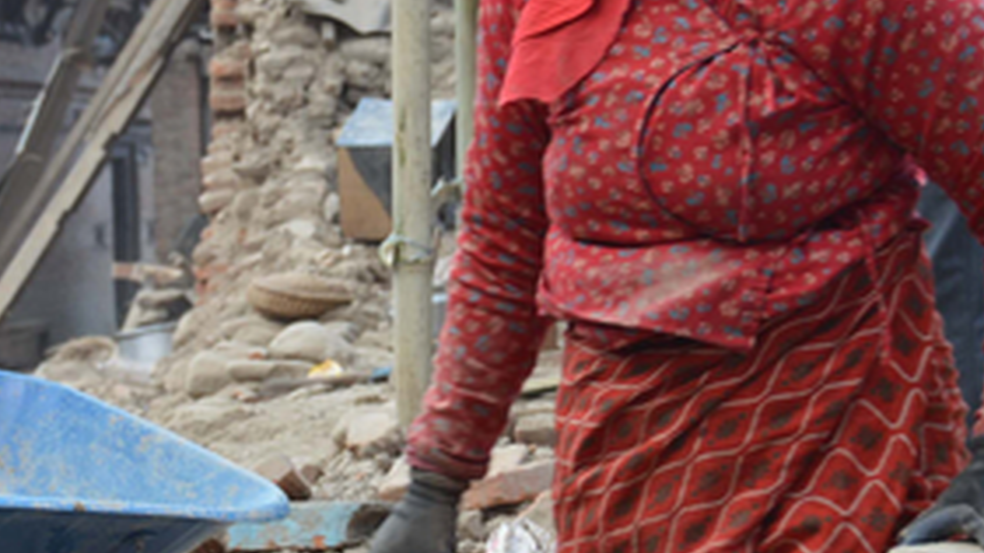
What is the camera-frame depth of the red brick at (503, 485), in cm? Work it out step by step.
Edges: (462, 501), (553, 475)
Real size parallel to the image plane ≈ 23.2 cm
Size in pixels = √((553 - 462)² + (501 - 475)²) = 95 px
Focal length ≈ 1890 px
Distance from the camera = focal length × real size / size in pixels = 1890 × 23.2 / 95 = 461.6 cm
